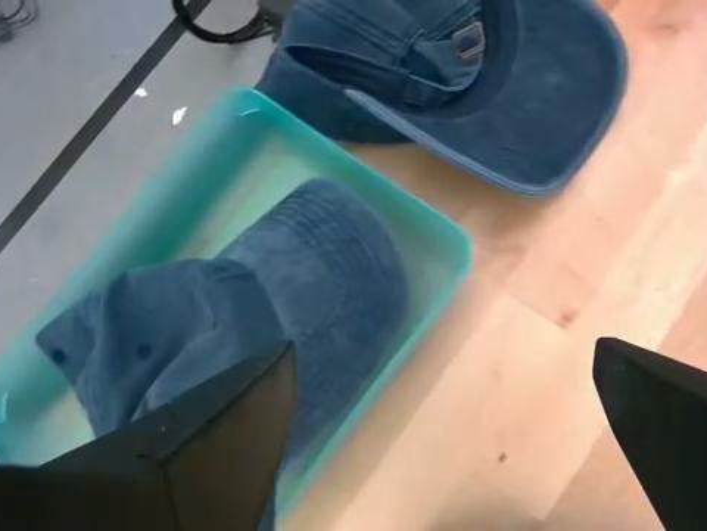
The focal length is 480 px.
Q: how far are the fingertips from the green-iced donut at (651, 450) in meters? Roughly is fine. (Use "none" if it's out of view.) none
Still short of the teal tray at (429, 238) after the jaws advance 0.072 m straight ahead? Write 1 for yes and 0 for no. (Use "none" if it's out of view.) 1
